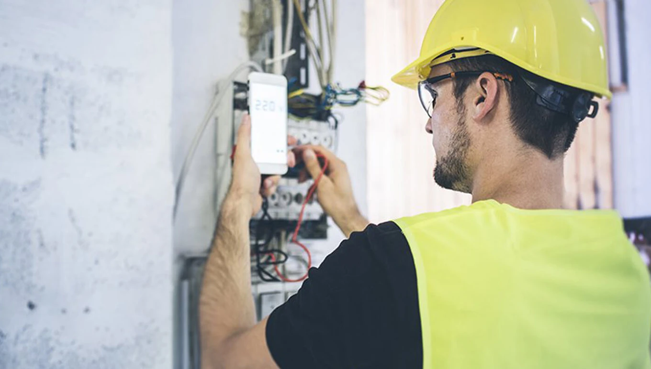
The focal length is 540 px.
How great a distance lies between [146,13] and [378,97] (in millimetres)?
775

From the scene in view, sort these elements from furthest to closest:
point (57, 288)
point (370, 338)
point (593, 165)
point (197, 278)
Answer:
point (593, 165), point (197, 278), point (57, 288), point (370, 338)

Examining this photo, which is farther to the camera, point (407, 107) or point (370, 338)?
point (407, 107)

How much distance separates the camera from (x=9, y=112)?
2.80ft

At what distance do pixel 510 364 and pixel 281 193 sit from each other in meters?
0.75

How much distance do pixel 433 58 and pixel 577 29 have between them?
0.25 metres

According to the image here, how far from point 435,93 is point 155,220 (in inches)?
22.4

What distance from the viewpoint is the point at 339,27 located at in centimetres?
158

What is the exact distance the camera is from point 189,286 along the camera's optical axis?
1240 mm

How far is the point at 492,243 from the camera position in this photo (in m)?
0.71

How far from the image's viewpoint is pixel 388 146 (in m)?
1.81

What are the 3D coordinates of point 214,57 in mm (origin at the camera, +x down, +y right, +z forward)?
(-314, -274, 1326)

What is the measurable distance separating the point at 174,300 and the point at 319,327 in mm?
574

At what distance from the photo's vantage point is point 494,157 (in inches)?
35.3

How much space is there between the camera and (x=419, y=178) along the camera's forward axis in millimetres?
1910

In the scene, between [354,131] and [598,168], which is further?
[598,168]

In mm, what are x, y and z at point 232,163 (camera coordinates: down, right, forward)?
(-49, -218, 1263)

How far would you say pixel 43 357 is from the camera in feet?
2.83

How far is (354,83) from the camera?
64.1 inches

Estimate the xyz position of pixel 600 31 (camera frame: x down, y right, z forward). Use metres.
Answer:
(-0.28, 0.50, 0.97)

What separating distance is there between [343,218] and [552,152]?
588 millimetres

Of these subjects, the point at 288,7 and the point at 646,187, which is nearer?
the point at 288,7

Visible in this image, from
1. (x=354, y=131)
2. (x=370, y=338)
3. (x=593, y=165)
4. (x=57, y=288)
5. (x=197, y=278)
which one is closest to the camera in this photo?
(x=370, y=338)
